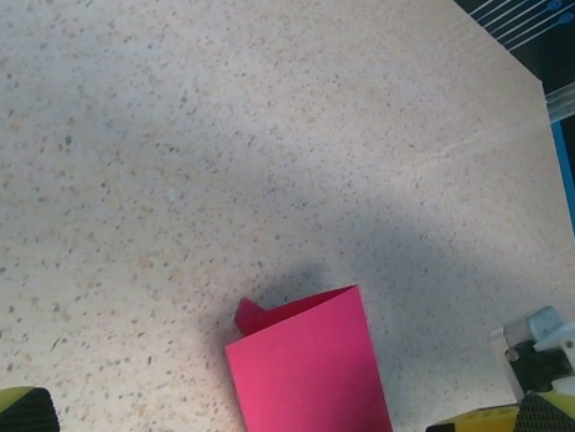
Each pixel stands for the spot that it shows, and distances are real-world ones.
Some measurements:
Point x=539, y=298 lies at a distance from point x=300, y=416 of about forty-three centimetres.
Measured in 3D, the distance from point x=311, y=416 to point x=538, y=189 is fifty-five centimetres.
Looking through the camera, point x=300, y=416 is about twenty-seven centimetres away.
The z-distance from the camera to point x=343, y=404 is twenty-nine centimetres.
By my estimate, point x=311, y=416 is twenty-eight centimetres from the camera.
Of point x=538, y=189 and point x=445, y=143, the one with the larger depth is point x=538, y=189.
